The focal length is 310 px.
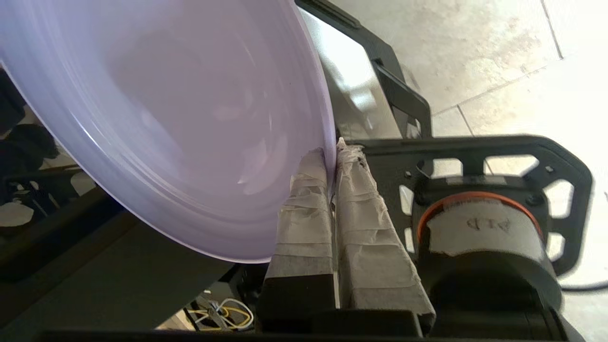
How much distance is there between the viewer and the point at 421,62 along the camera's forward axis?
2.078 feet

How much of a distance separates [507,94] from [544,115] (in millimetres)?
87

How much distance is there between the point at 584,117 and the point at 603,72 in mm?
90

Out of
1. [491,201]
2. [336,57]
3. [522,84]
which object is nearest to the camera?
[491,201]

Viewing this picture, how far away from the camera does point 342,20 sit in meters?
0.427

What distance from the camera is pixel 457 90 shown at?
2.118ft

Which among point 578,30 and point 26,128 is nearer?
point 578,30

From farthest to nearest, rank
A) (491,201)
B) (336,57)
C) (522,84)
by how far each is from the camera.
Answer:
(522,84)
(336,57)
(491,201)

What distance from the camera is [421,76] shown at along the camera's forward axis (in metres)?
0.651

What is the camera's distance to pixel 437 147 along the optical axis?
0.255 meters

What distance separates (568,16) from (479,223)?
21.25 inches

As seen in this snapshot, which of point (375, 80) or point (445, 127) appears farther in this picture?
point (445, 127)

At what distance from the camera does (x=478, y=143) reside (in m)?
0.239

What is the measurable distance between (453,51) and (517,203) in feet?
1.626

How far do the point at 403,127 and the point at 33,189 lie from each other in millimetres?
632

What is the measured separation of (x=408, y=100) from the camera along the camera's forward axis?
0.471 meters

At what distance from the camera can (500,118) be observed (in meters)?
0.651

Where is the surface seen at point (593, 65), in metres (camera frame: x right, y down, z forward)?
(0.521, -0.194, 0.537)

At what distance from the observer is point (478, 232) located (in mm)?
205

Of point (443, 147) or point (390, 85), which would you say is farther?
point (390, 85)

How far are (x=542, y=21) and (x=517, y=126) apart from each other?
0.692ft

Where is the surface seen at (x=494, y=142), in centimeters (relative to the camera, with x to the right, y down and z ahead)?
(15.0, -2.4, 23.6)

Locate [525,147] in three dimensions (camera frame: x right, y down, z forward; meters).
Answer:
(0.169, -0.020, 0.228)
